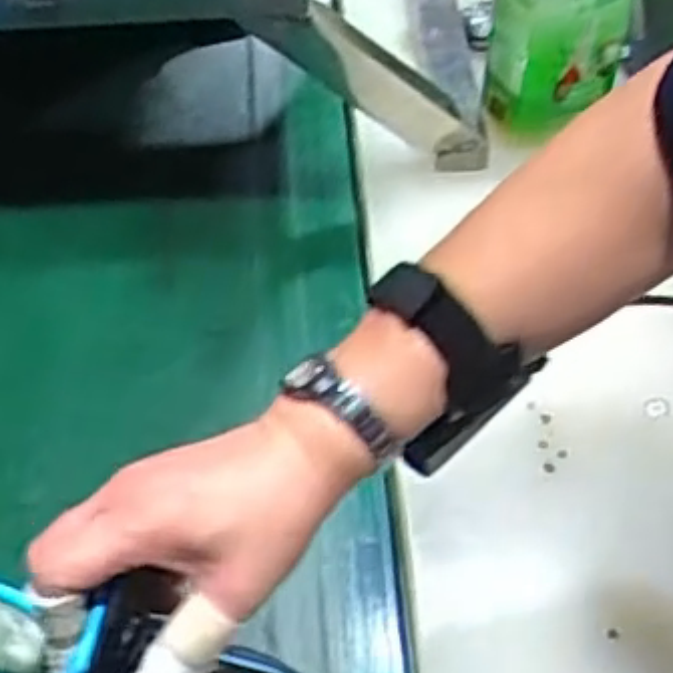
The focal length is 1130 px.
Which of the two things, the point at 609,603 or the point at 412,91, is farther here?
the point at 412,91

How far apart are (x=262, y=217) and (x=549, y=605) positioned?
0.383m

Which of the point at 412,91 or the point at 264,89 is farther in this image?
the point at 264,89

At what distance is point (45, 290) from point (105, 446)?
0.137m

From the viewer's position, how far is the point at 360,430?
44.7cm

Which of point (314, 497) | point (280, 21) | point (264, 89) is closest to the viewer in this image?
point (314, 497)

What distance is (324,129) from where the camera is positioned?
96.8cm

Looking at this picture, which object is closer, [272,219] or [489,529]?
[489,529]

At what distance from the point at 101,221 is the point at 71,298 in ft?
0.248

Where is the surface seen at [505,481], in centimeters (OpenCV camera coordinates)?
(10.3, 8.9, 69.7)

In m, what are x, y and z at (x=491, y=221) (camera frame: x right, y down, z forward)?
(0.063, -0.047, 0.464)

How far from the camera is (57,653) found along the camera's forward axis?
42.9 centimetres

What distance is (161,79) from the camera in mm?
1016

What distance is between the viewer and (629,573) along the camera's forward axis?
25.85 inches

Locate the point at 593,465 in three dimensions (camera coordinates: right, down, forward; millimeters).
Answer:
(159, 79, 703)

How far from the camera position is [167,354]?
797 mm

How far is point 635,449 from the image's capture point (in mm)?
712

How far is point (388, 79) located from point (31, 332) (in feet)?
1.024

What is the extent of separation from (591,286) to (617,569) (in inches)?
10.35

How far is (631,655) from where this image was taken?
62.1cm

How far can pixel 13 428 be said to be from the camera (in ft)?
2.501

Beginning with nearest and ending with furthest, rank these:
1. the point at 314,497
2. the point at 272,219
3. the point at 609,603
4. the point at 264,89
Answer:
1. the point at 314,497
2. the point at 609,603
3. the point at 272,219
4. the point at 264,89

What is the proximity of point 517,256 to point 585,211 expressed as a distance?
0.106ft
